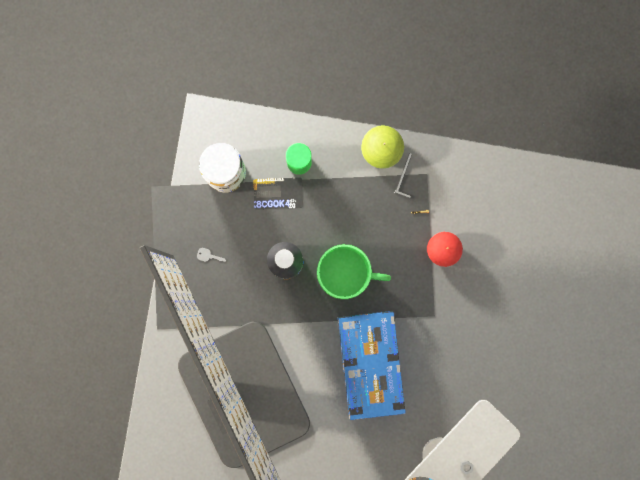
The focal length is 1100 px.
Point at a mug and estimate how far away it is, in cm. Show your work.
Location: (346, 272)
Edges: (319, 283), (368, 260)
Size in the image = sqrt((368 - 319)**2 + (283 - 260)**2) = 54 px
Real size ~ 9.5 cm
Distance from the camera = focal length * real size / size in the image = 1100 * 9.5 / 54 = 193.5 cm
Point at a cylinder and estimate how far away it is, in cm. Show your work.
Location: (299, 158)
Edges: (286, 159), (311, 159)
Size in the image = 311 - 286 = 25 px
Real size ~ 4.3 cm
Distance from the camera = focal length * real size / size in the image = 1100 * 4.3 / 25 = 189.2 cm
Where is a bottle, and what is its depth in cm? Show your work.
Location: (285, 260)
Edges: (285, 242), (285, 279)
Size in the image = 279 - 242 = 37 px
Real size ~ 6.2 cm
Distance from the camera = focal length * real size / size in the image = 1100 * 6.2 / 37 = 184.3 cm
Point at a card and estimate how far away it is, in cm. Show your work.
Location: (278, 193)
Edges: (254, 194), (301, 192)
Size in the image = sqrt((301 - 254)**2 + (194 - 192)**2) = 47 px
Real size ~ 8.3 cm
Distance from the camera = focal length * real size / size in the image = 1100 * 8.3 / 47 = 194.3 cm
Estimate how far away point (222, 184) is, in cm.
184.5
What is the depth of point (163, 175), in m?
2.720
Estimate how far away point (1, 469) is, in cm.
267.4
